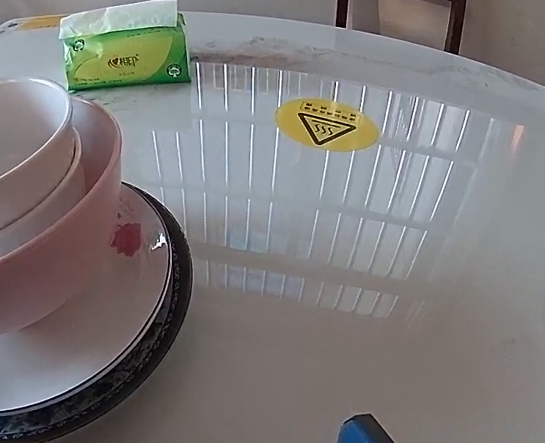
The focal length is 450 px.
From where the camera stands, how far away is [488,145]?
44.0 centimetres

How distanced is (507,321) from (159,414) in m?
0.228

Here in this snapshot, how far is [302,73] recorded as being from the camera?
510mm

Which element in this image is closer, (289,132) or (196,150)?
(196,150)

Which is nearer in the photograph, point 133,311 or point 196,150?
point 133,311

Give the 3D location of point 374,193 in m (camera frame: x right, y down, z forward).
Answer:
(0.081, -0.023, 0.351)

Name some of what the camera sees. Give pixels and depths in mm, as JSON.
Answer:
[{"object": "white plate", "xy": [34, 370], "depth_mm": 190}, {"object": "dark-rimmed plate", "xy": [152, 362], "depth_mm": 188}, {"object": "round yellow sticker", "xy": [326, 125], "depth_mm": 420}]

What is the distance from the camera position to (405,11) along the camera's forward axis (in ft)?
3.679

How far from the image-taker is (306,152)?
383mm

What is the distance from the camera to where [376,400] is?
0.725ft

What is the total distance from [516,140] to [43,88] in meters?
0.475

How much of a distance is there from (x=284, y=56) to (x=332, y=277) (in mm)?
361

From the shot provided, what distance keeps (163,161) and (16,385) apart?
0.720ft

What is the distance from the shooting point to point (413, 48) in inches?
25.28

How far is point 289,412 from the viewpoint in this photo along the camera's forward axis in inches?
8.30

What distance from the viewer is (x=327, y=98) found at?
46.5 cm

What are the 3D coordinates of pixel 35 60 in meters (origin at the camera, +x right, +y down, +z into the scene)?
(-0.308, -0.236, 0.536)

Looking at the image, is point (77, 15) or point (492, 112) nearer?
point (77, 15)
